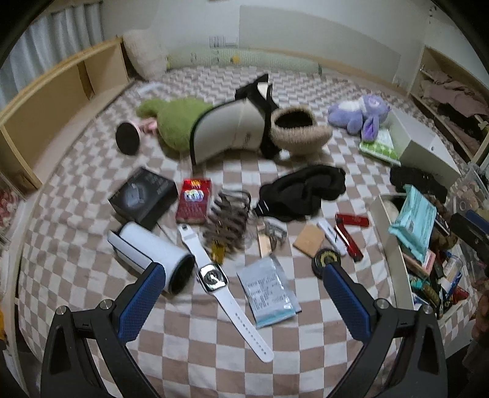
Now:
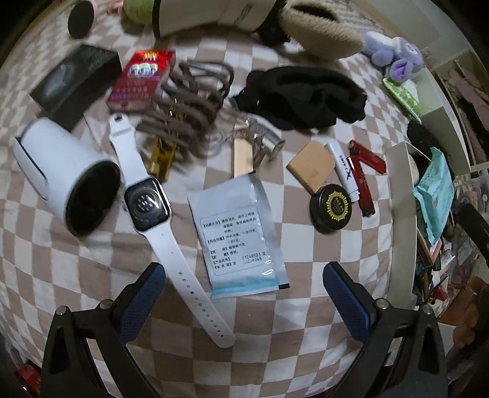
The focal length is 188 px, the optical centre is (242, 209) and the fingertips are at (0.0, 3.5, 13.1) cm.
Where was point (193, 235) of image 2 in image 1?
[242, 292]
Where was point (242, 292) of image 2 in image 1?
[274, 320]
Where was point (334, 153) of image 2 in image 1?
[323, 227]
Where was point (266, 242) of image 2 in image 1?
[284, 289]
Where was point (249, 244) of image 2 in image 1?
[275, 292]
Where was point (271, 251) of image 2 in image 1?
[288, 294]
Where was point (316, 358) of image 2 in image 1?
[340, 369]
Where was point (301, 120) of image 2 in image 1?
[297, 213]
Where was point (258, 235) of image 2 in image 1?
[279, 286]
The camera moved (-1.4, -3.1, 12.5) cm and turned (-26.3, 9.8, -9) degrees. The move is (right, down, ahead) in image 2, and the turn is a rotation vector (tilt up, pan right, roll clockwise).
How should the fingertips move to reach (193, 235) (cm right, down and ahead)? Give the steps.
Same point in image 1: (242, 292)
Lens distortion: too large to triangulate
Estimated depth: about 16.1 cm
Right of the camera = (x - centre x) * depth / focal length = (193 - 242) * 16.1 / 188 = -4.2 cm
Down from the camera = (y - centre y) * depth / focal length = (235 - 209) * 16.1 / 188 = 2.2 cm
Offset = (right, down, depth) - fingertips = (-4.2, 2.2, 16.1) - (0.0, 3.5, 13.1) = (-4.2, -1.3, 3.0) cm
Between the fingers? no
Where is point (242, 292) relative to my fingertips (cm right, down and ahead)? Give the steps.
Same point in image 1: (274, 320)
Lens distortion: too large to triangulate
Estimated depth: about 14.7 cm
Right of the camera: about 0.0 cm
Down from the camera: about 6.9 cm
Offset = (right, down, depth) - fingertips = (0.0, 6.9, 14.7) - (0.0, 3.5, 13.1) = (0.0, 3.4, 1.6) cm
Between the fingers? no
